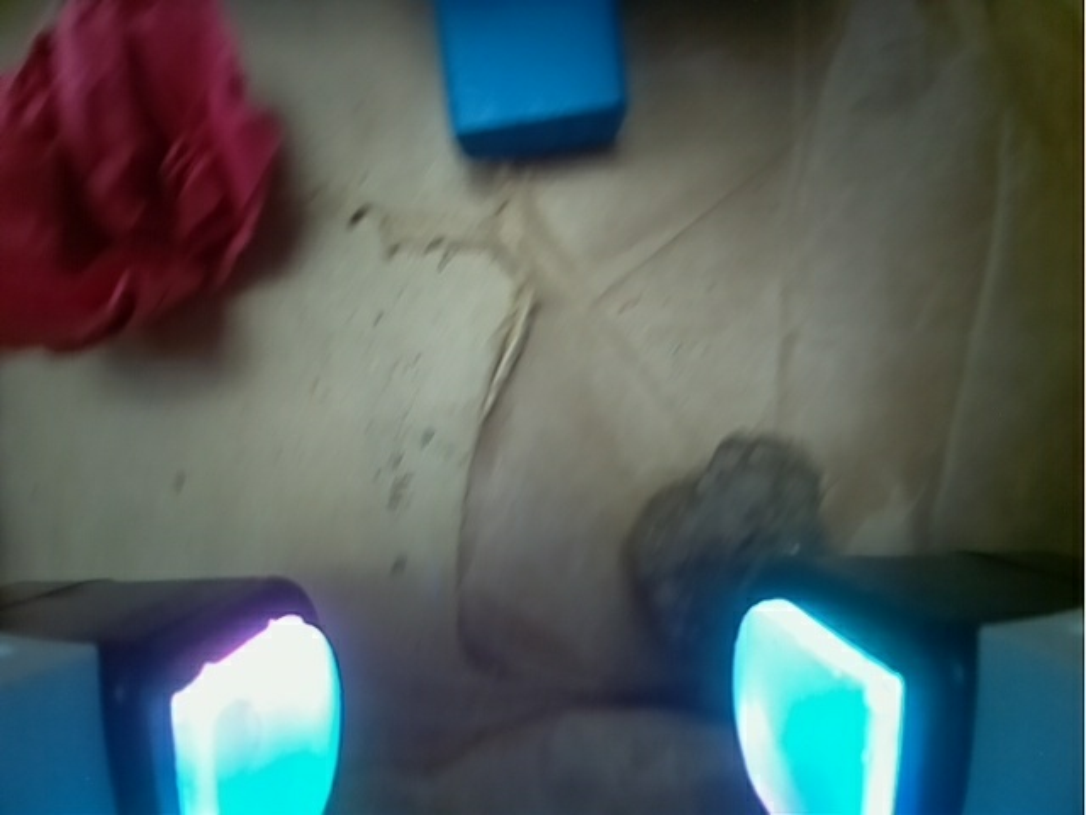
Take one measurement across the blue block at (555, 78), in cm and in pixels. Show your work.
Real size ≈ 3.0 cm
Endpoints: (445, 78), (623, 78)
Apparent size = 623 − 445 = 178 px
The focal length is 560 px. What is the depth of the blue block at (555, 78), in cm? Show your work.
Depth = focal length × real size ÷ apparent size = 560 × 3.0 ÷ 178 = 9.4 cm
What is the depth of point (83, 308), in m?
0.074
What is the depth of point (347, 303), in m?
0.112
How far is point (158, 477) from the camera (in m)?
0.104
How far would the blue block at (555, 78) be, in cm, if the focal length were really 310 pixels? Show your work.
Depth = focal length × real size ÷ apparent size = 310 × 3.0 ÷ 178 = 5.2 cm
